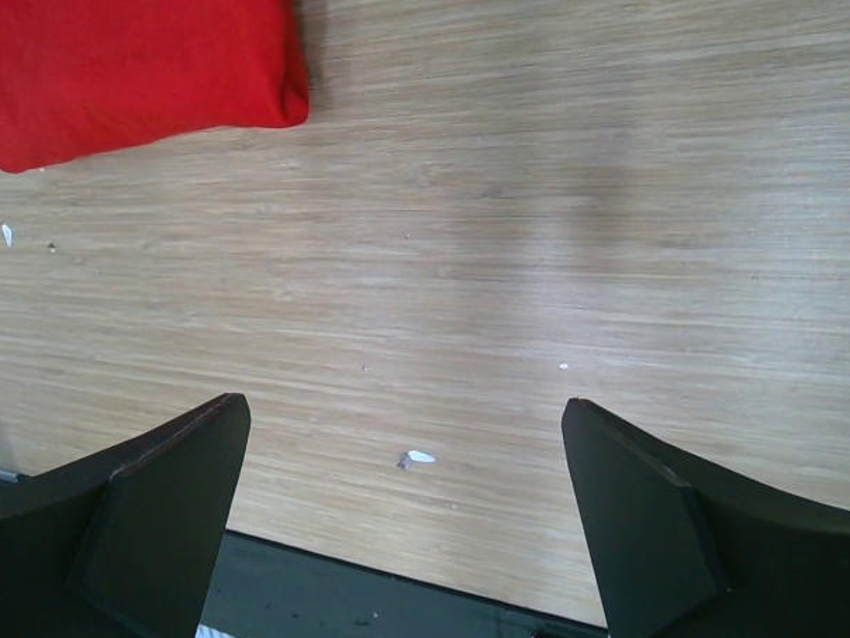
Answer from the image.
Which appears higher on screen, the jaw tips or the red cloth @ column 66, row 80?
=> The red cloth @ column 66, row 80
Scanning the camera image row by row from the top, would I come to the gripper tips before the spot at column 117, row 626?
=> Yes
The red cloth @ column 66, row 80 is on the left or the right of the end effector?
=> Left
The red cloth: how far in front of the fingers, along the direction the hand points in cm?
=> Roughly 21.0 cm
